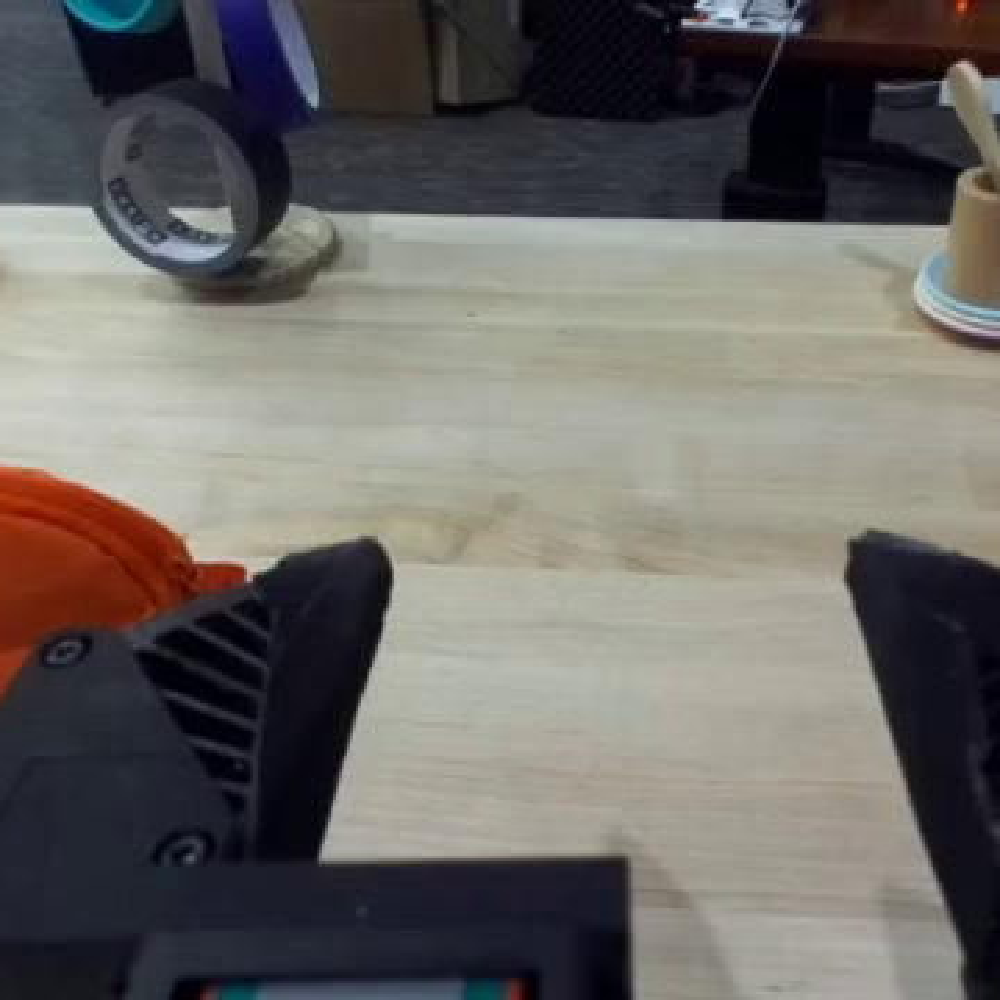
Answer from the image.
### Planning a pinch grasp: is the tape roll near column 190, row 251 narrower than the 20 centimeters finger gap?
yes

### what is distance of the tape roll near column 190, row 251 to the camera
approx. 0.556 meters

